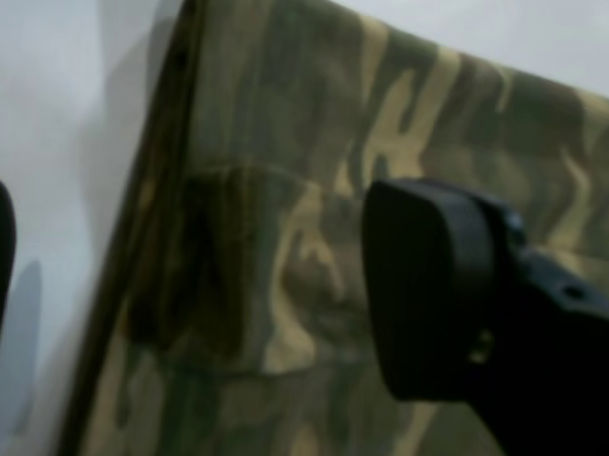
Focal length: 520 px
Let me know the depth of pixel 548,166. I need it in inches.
8.7 inches
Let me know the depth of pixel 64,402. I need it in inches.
5.2 inches
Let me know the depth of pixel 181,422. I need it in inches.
5.6 inches
